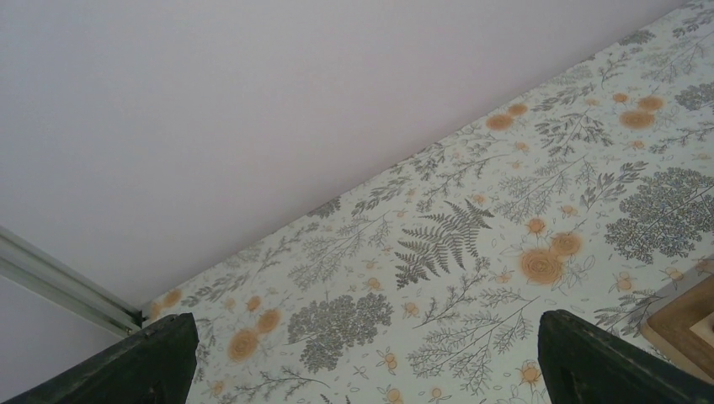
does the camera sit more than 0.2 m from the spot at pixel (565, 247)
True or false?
True.
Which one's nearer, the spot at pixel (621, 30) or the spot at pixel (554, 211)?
Between the spot at pixel (554, 211) and the spot at pixel (621, 30), the nearer to the camera turns out to be the spot at pixel (554, 211).
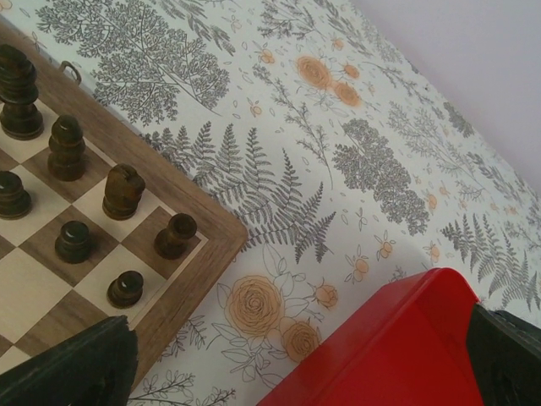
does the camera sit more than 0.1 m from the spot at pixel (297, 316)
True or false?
True.
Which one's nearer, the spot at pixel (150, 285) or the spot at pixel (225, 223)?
Between the spot at pixel (225, 223) and the spot at pixel (150, 285), the nearer to the camera turns out to be the spot at pixel (150, 285).
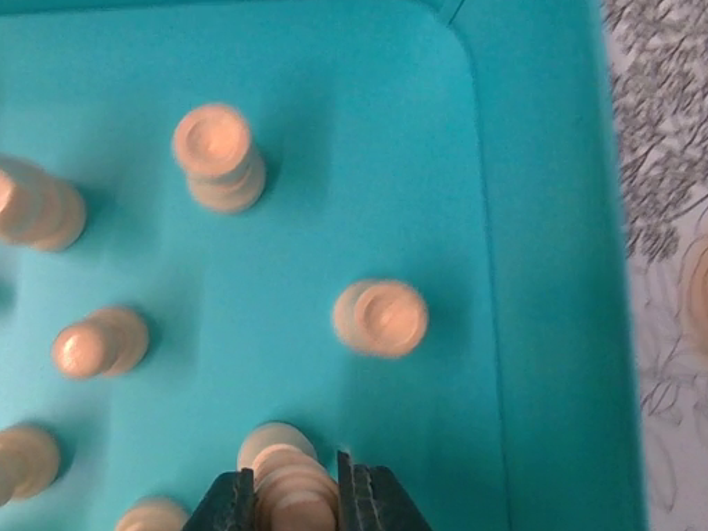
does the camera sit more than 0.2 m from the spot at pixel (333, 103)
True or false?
False.
